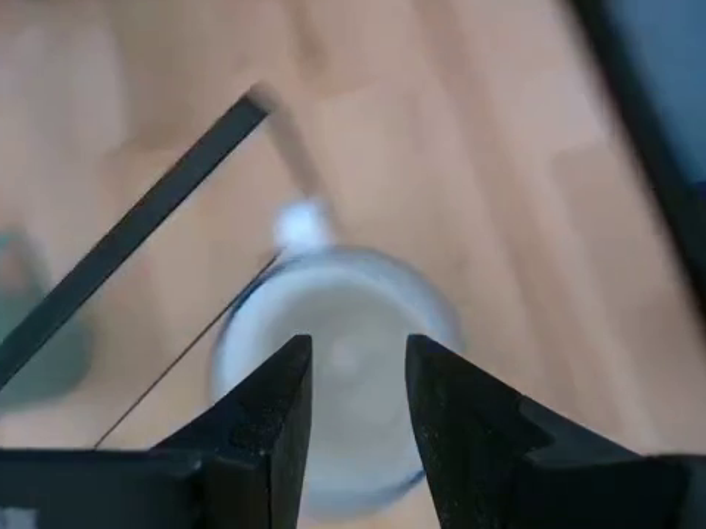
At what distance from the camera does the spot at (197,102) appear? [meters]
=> The spot at (197,102) sits about 0.372 meters away.
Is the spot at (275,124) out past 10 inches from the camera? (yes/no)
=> yes
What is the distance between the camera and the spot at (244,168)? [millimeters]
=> Looks like 356 millimeters.
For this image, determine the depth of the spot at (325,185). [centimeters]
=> The spot at (325,185) sits about 34.7 centimeters away.
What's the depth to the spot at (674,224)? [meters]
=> About 0.330 meters.
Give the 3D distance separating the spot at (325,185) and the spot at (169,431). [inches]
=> Straight line: 7.7 inches.
